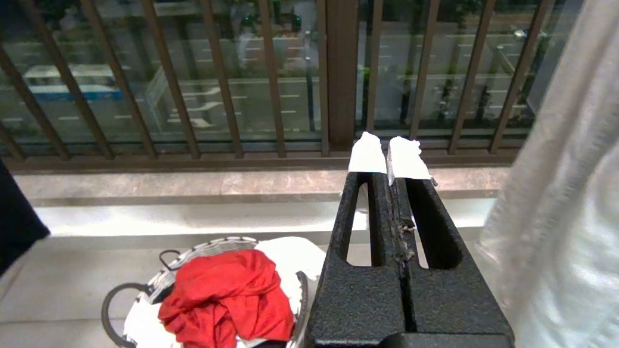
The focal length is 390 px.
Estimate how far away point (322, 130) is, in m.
1.08
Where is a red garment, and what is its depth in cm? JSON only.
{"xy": [226, 301], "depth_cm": 71.0}
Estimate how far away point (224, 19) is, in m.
0.87
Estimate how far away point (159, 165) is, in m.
1.12
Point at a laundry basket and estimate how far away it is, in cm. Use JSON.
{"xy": [155, 291], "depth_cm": 84.0}
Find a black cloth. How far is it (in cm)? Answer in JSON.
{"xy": [6, 228], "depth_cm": 73.1}
